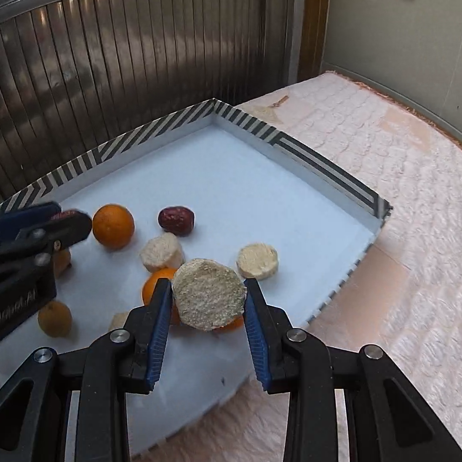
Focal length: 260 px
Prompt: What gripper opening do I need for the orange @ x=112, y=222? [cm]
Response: 3.2 cm

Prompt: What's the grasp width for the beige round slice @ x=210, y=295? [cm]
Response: 3.0 cm

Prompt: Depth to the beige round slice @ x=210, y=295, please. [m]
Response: 0.109 m

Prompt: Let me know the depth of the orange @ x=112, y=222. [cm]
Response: 17.3 cm

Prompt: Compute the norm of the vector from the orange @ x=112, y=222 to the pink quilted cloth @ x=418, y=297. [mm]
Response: 249 mm

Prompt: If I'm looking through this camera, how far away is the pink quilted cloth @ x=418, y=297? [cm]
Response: 15.0 cm

